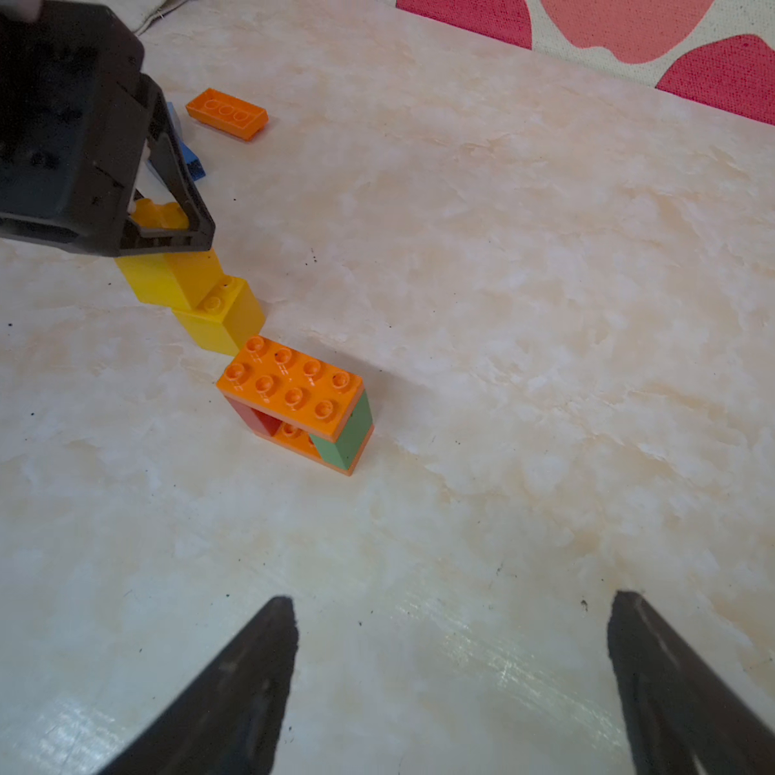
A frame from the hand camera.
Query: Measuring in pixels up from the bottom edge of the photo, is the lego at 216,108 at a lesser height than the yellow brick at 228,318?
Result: No.
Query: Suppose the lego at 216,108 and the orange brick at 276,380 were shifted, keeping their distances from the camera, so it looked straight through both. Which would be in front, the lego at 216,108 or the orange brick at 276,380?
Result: The orange brick.
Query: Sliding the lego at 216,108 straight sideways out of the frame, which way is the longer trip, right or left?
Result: Right.
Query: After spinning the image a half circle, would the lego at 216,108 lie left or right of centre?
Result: Right.
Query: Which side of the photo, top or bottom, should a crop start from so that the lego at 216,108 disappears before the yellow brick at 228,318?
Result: Top.
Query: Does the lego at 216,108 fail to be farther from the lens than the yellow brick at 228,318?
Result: No.
